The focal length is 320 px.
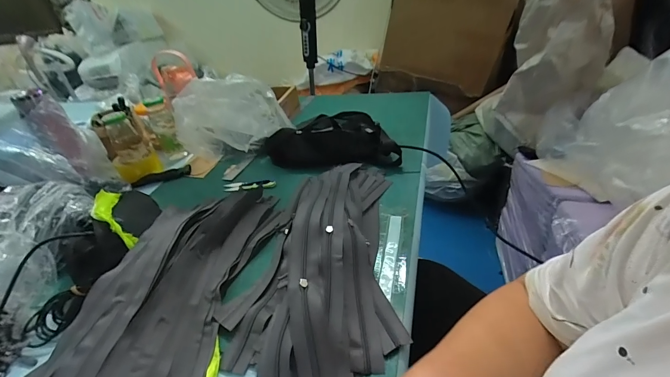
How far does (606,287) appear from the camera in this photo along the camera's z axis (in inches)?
9.98

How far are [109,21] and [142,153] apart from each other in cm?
191.2

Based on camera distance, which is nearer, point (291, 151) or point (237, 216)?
point (237, 216)

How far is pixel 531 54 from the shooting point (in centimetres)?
117.1

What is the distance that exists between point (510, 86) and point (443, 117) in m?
0.284

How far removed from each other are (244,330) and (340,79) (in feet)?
5.485

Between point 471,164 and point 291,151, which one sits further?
point 471,164

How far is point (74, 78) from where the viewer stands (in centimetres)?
212.8

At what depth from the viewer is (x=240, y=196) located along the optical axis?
643 mm

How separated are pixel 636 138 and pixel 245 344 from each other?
88.9 cm

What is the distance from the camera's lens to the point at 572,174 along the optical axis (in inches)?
39.94

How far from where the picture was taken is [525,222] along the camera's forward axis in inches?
44.49

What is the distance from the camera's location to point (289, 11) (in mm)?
1475

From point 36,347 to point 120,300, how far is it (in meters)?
0.147

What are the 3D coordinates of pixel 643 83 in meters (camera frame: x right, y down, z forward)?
(0.703, -0.240, 0.738)

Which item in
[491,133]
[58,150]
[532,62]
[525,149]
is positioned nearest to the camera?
[58,150]

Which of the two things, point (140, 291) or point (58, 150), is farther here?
point (58, 150)

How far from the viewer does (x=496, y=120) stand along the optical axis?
1351mm

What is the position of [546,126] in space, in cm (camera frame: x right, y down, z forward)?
(78.2, -23.0, 119.8)

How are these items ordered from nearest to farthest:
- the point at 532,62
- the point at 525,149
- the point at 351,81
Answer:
the point at 532,62
the point at 525,149
the point at 351,81

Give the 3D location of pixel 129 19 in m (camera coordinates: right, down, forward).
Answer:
(-1.449, -1.191, 2.285)

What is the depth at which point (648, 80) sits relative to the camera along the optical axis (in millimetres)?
738

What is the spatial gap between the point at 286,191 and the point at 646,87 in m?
0.842
